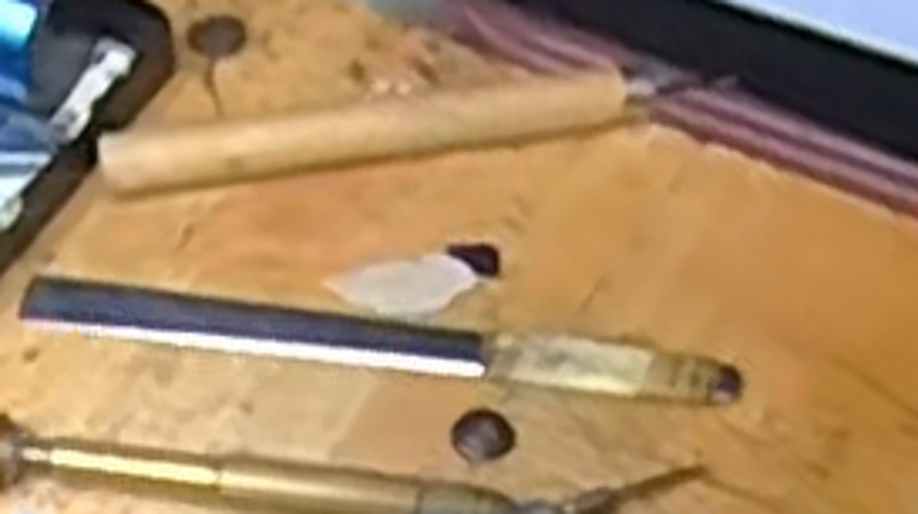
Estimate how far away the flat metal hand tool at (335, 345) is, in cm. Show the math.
Edge pixels: (20, 299), (742, 386)
True size across the view ≈ 13.0 cm
Size in pixels = sqrt((742 - 20)^2 + (386 - 299)^2) = 727 px
Focal length ≈ 2130 px
Distance from the camera = focal length * true size / size in pixels = 2130 * 13.0 / 727 = 38.1 cm
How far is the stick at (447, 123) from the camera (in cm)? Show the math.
Edge pixels: (96, 161), (727, 81)
True size across the view ≈ 12.2 cm
Size in pixels = sqrt((727 - 96)^2 + (161 - 81)^2) = 636 px
Distance from the camera = focal length * true size / size in pixels = 2130 * 12.2 / 636 = 40.9 cm
